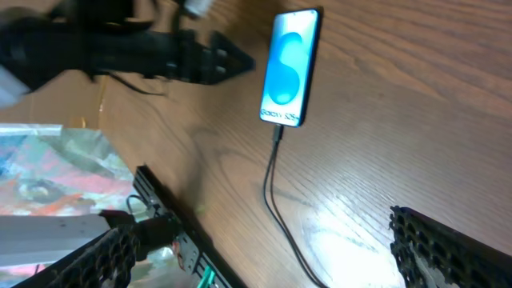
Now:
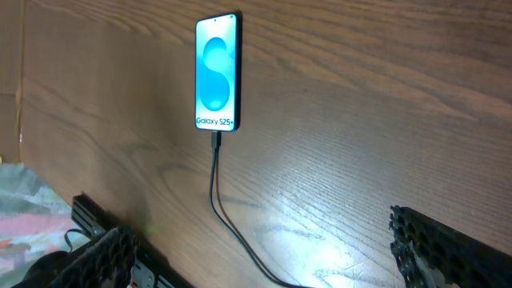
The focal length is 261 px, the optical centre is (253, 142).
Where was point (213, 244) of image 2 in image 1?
[258, 234]
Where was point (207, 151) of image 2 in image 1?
[267, 143]
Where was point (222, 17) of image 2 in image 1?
[303, 12]
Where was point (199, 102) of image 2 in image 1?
[266, 94]
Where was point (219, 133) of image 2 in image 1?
[282, 127]
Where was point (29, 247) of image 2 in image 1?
[94, 203]
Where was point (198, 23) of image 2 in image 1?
[276, 16]
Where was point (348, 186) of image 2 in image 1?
[414, 202]
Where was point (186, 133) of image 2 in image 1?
[249, 122]
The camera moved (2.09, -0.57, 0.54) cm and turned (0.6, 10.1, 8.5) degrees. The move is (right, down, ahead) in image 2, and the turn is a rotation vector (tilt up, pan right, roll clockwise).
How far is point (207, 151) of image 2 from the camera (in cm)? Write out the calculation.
Same point in image 1: (267, 143)
Lens distortion: small
Without the rotation = (267, 143) rotated by (-0.6, -10.1, -8.5) degrees = (221, 147)
Shift in x = 221 - 207 = 14 px
Pixels from centre = 221 - 253 = -32 px
Depth = (focal length · move right - pixels from centre · move ahead) / shift = (261 · 2.09 - (-32) · 0.54) / 14 = (545.49 - (-17.28)) / 14 = 562.77 / 14 = 40.2 cm
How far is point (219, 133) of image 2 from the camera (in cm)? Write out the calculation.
Same point in image 1: (282, 127)
Lens distortion: small
Without the rotation = (282, 127) rotated by (-0.6, -10.1, -8.5) degrees = (234, 129)
Shift in x = 234 - 219 = 15 px
Pixels from centre = 234 - 253 = -19 px
Depth = (focal length · move right - pixels from centre · move ahead) / shift = (261 · 2.09 - (-19) · 0.54) / 15 = (545.49 - (-10.26)) / 15 = 555.75 / 15 = 37.0 cm
